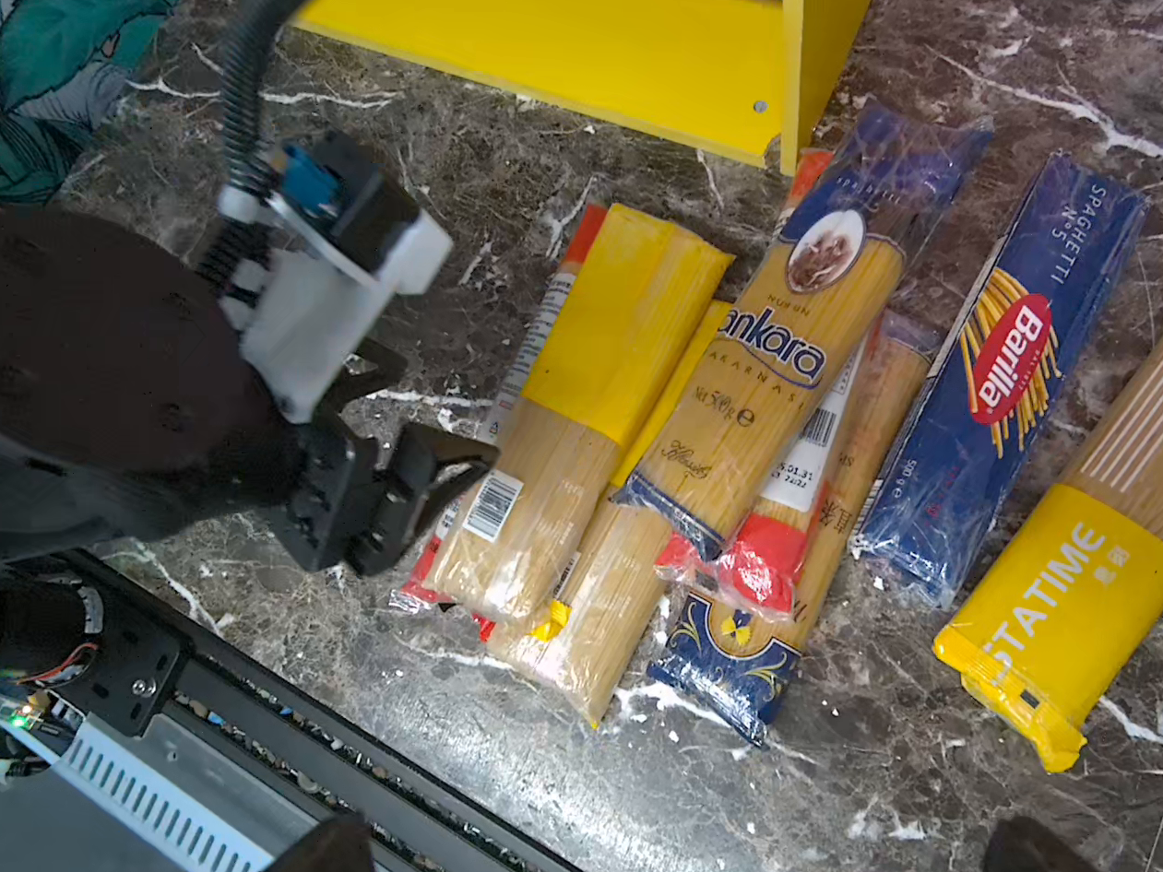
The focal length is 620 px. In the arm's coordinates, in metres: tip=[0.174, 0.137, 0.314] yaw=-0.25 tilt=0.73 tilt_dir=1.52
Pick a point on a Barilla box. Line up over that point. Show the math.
Barilla box: pixel (1002, 373)
Going straight down, the gripper lands at: (750, 714)
Offset right in the picture ≈ 0.153 m
Offset up in the picture ≈ 0.178 m
Picture right, in the arm's axes = (cos(yaw), sin(yaw)) = (cos(-0.25), sin(-0.25)) = (0.969, -0.247)
Picture up, in the arm's axes = (-sin(yaw), cos(yaw)) = (0.247, 0.969)
Move = offset right × picture right + offset up × picture up = 0.153 × (0.969, -0.247) + 0.178 × (0.247, 0.969) = (0.192, 0.135) m
Target = tip + move = (0.174, 0.137) + (0.192, 0.135) = (0.366, 0.272) m
Distance to move = √(0.192² + 0.135²) = 0.235 m
Already lined up (within 0.02 m)? 0.235 ≥ 0.02, so no
